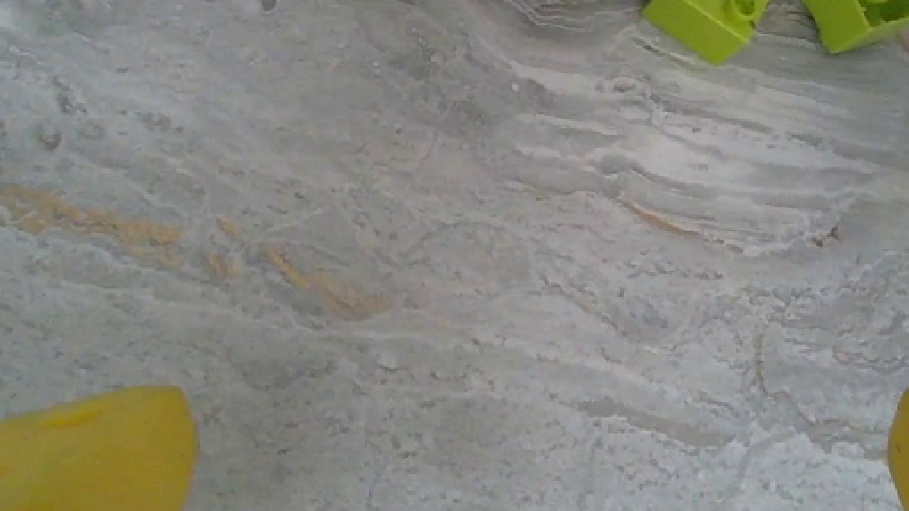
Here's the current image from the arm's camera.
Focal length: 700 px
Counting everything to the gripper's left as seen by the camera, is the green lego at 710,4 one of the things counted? No
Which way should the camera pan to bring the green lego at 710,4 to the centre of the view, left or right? Right
